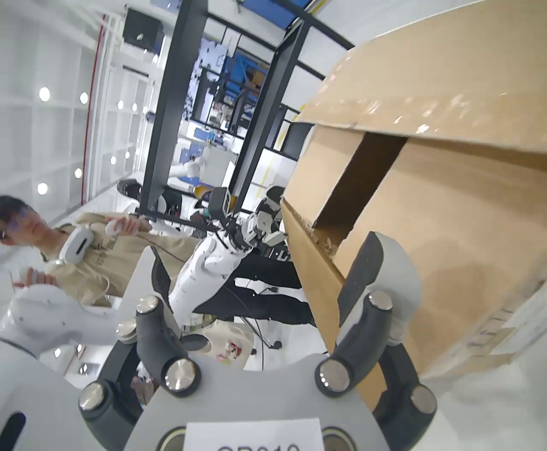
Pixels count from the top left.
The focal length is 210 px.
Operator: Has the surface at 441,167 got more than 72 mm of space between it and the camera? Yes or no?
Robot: yes
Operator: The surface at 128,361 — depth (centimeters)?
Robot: approximately 7.2 cm
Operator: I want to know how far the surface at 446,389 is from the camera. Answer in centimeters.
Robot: approximately 22.1 cm
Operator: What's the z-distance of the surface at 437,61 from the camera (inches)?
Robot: approximately 5.5 in
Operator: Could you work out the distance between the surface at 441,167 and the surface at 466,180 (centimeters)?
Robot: approximately 1.9 cm
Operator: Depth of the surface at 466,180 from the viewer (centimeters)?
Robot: approximately 11.6 cm
